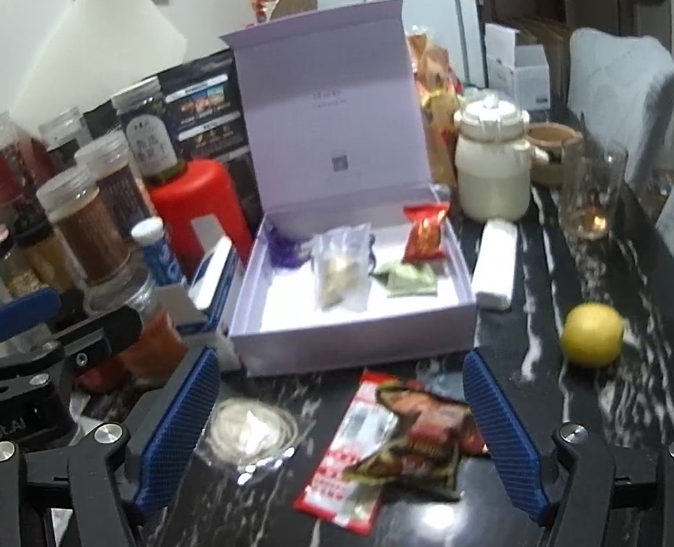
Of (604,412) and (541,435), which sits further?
(604,412)

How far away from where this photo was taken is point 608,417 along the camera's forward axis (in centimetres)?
26.2

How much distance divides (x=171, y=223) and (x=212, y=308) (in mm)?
122

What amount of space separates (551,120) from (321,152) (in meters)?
0.57

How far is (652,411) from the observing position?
0.817 ft

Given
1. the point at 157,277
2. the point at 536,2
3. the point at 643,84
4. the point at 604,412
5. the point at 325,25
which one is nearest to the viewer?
the point at 604,412

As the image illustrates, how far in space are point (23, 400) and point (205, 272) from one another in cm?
32.3

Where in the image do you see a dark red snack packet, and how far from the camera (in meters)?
[419, 440], 0.247 meters

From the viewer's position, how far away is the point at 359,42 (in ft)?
1.46

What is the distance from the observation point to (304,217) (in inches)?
20.61

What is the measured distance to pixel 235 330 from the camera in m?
0.36

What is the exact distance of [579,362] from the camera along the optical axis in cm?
29.4

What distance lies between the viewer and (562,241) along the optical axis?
0.44 metres

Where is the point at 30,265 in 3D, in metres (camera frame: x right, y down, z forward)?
(-0.367, -0.001, 0.383)

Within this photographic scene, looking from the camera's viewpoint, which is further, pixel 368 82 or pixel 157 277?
pixel 368 82

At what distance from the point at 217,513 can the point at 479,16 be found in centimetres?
118.4

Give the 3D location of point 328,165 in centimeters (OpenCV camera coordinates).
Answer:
(-1.1, -13.6, 49.6)

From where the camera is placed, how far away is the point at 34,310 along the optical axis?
0.18m

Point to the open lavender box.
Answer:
(350, 338)

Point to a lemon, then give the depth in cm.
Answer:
[591,335], 28.0 cm
